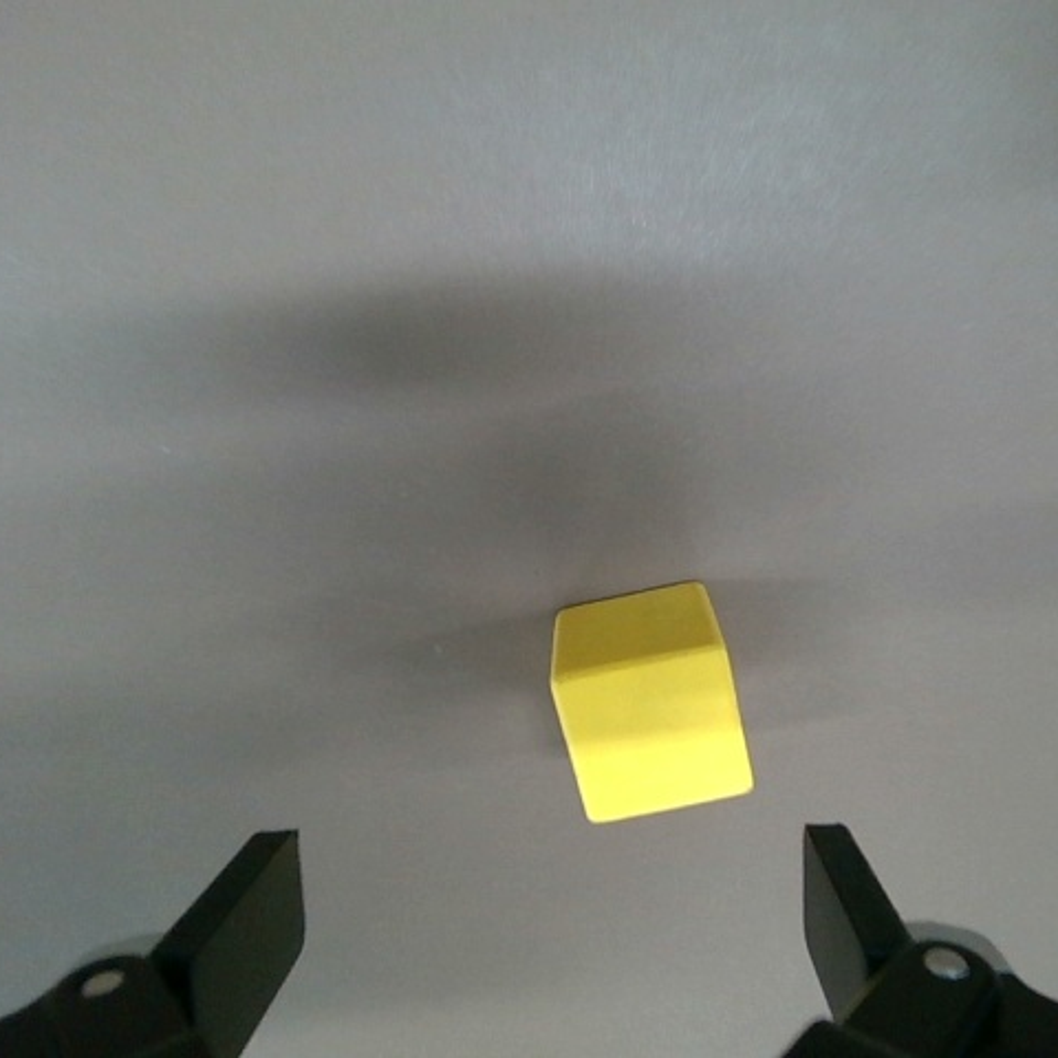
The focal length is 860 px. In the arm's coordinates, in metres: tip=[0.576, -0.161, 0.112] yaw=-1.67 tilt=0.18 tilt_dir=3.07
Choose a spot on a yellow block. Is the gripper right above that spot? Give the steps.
Yellow block: at (640, 671)
Spot straight below the gripper: (565, 668)
Offset right in the picture ≈ 0.021 m
Offset up in the picture ≈ 0.001 m
Picture right, in the arm's axes = (cos(yaw), sin(yaw)) = (cos(-1.67), sin(-1.67)) = (-0.099, -0.995)
Picture up, in the arm's axes = (-sin(yaw), cos(yaw)) = (0.995, -0.099)
Move = offset right × picture right + offset up × picture up = 0.021 × (-0.099, -0.995) + 0.001 × (0.995, -0.099) = (-0.001, -0.021) m
New position = tip + move = (0.576, -0.161) + (-0.001, -0.021) = (0.575, -0.182) m
Distance to move = √((-0.001)² + (-0.021)²) = 0.021 m
Lined up (within 0.02 m)? 0.021 ≥ 0.02, so no
